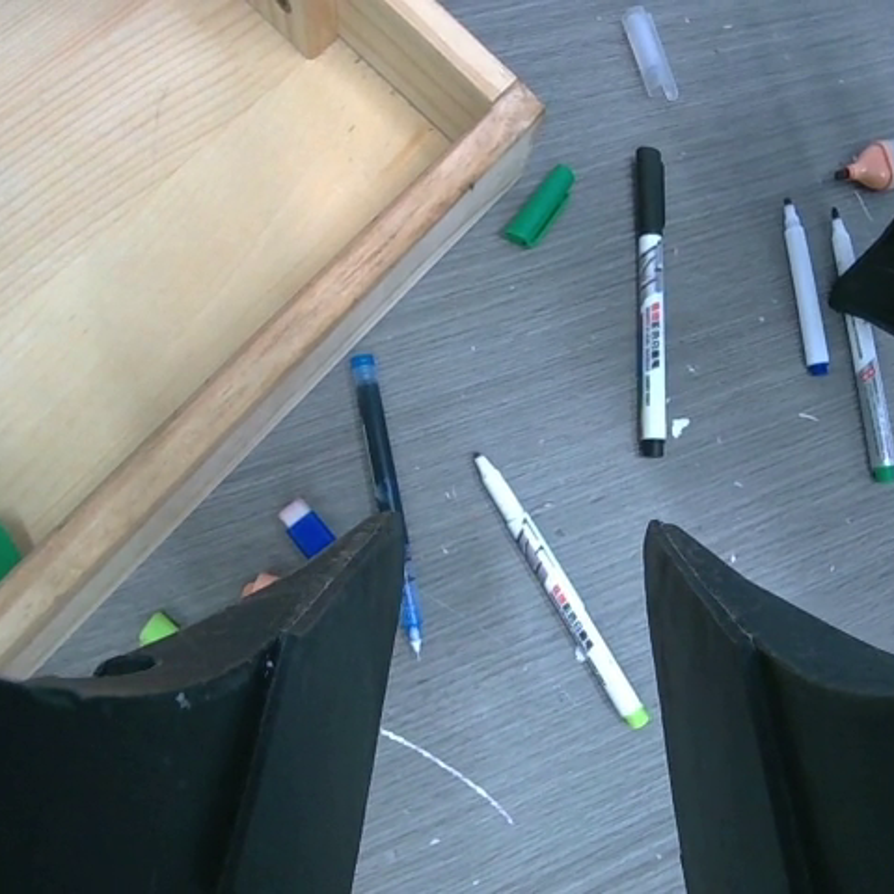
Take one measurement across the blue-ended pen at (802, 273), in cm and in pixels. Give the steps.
Physical size ≈ 8.6 cm
Opposite edges: (790, 201), (819, 376)
Size in the image = √((819 - 790)² + (376 - 201)²) = 177 px
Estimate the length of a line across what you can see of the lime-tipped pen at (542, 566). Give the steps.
Physical size ≈ 13.0 cm
Opposite edges: (477, 455), (638, 728)
Size in the image = √((638 - 477)² + (728 - 455)²) = 317 px
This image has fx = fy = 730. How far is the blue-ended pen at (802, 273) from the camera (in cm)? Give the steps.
Distance = focal length × physical size / size in the image = 730 × 8.6 / 177 = 35.5 cm
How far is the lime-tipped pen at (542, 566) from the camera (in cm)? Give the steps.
Distance = focal length × physical size / size in the image = 730 × 13.0 / 317 = 29.9 cm
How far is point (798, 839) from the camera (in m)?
0.070
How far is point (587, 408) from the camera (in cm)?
31.9
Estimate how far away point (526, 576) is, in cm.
30.5
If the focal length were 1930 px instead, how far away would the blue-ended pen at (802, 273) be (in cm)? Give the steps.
Distance = focal length × physical size / size in the image = 1930 × 8.6 / 177 = 93.8 cm
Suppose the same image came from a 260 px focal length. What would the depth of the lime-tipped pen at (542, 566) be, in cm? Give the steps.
Distance = focal length × physical size / size in the image = 260 × 13.0 / 317 = 10.7 cm
